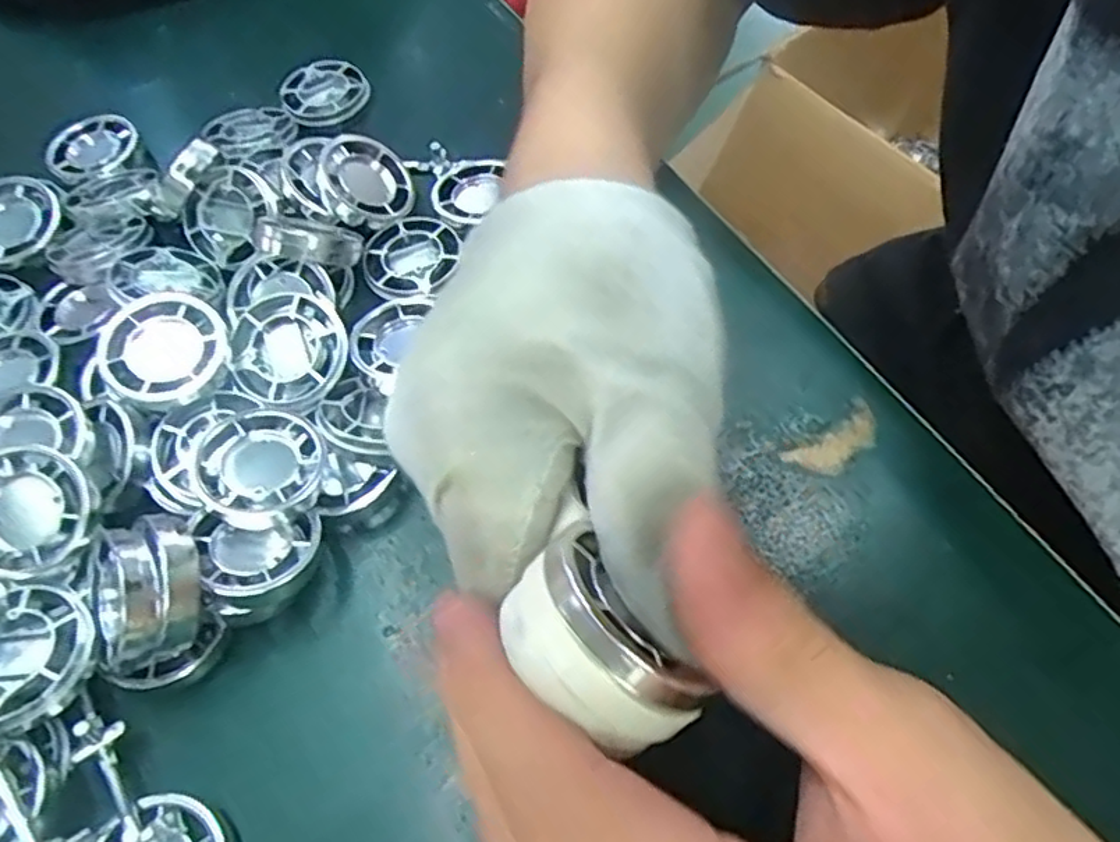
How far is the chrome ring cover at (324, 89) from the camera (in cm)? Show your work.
Opposite edges: (277, 93), (371, 93)
True size ≈ 4.3 cm
Apparent size = 371 - 277 = 94 px
Focal length ≈ 790 px
Distance = focal length × true size / apparent size = 790 × 4.3 / 94 = 36.1 cm
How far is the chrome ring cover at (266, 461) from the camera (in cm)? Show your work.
Opposite edges: (188, 469), (324, 469)
True size ≈ 4.1 cm
Apparent size = 324 - 188 = 136 px
Distance = focal length × true size / apparent size = 790 × 4.1 / 136 = 23.8 cm
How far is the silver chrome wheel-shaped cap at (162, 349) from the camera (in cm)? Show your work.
Opposite edges: (95, 349), (229, 349)
True size ≈ 4.3 cm
Apparent size = 229 - 95 = 134 px
Distance = focal length × true size / apparent size = 790 × 4.3 / 134 = 25.4 cm
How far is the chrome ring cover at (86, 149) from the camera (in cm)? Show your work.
Opposite edges: (46, 165), (137, 130)
True size ≈ 4.3 cm
Apparent size = √((137 - 46)² + (165 - 130)²) = 97 px
Distance = focal length × true size / apparent size = 790 × 4.3 / 97 = 35.0 cm
